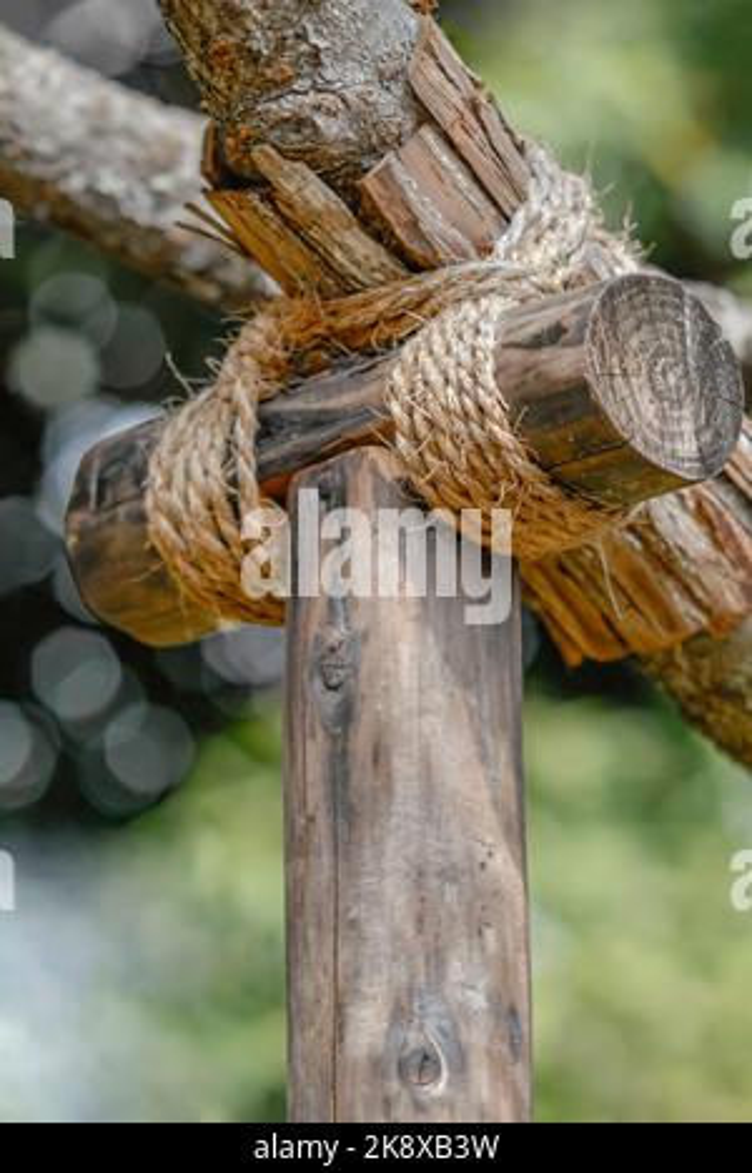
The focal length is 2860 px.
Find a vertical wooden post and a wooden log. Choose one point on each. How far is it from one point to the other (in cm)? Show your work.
Vertical wooden post: at (402, 850), depth ≈ 113.6 cm
Wooden log: at (540, 412), depth ≈ 114.0 cm
Difference in the image plane ≈ 18.3 cm
Depth difference = 114.0 - 113.6 = 0.4 cm
Distance = √(difference in the image plane² + depth difference²) = √(18.3² + 0.4²) = 18.3 cm
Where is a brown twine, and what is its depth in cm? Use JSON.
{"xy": [417, 402], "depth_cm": 117.7}
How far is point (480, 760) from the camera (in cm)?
116.4
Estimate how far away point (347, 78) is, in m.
1.194
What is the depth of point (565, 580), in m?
1.330
